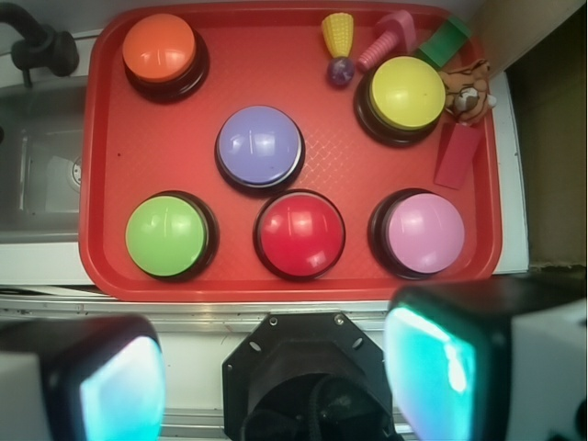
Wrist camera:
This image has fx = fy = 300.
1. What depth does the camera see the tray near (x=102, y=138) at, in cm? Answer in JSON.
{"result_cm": 30.3}
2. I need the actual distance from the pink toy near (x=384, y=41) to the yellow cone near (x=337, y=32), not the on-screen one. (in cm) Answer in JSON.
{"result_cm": 4.7}
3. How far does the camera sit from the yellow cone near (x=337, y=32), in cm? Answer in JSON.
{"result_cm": 28.7}
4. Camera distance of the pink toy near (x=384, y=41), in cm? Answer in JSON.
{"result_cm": 28.7}
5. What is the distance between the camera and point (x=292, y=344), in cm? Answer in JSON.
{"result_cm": 27.0}
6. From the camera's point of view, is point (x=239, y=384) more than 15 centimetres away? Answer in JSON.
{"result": true}
